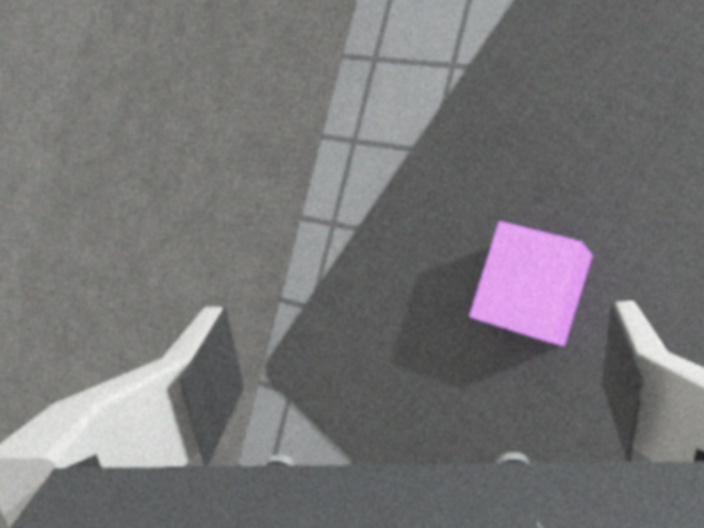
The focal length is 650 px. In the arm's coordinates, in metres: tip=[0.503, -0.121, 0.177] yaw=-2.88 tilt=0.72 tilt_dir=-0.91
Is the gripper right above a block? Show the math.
Block: pixel (532, 282)
Going straight down, the gripper lands at: (561, 363)
Offset right in the picture ≈ -0.005 m
Offset up in the picture ≈ 0.035 m
Picture right, in the arm's axes = (cos(yaw), sin(yaw)) = (cos(-2.88), sin(-2.88)) = (-0.966, -0.259)
Picture up, in the arm's axes = (-sin(yaw), cos(yaw)) = (0.259, -0.966)
Move = offset right × picture right + offset up × picture up = -0.005 × (-0.966, -0.259) + 0.035 × (0.259, -0.966) = (0.014, -0.033) m
New position = tip + move = (0.503, -0.121) + (0.014, -0.033) = (0.517, -0.154) m
Length of the move = √(0.014² + (-0.033)²) = 0.036 m
Lined up (within 0.02 m)? 0.036 ≥ 0.02, so no
